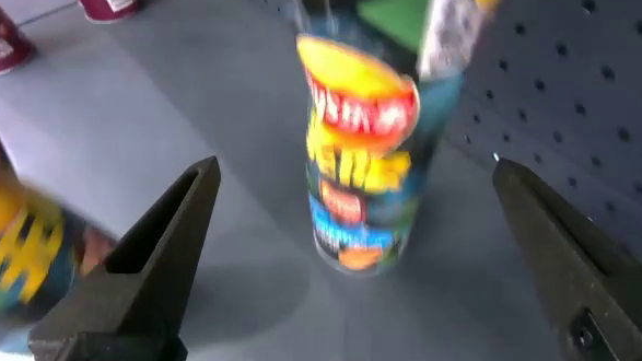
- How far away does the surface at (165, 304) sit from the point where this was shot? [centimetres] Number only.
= 8.1
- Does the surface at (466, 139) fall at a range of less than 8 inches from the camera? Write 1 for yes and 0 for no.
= 0
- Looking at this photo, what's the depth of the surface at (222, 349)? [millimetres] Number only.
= 216
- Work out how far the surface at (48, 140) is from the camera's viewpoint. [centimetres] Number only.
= 32.1
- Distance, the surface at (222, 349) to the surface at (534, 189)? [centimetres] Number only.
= 19.3
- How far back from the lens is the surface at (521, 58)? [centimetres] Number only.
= 21.2
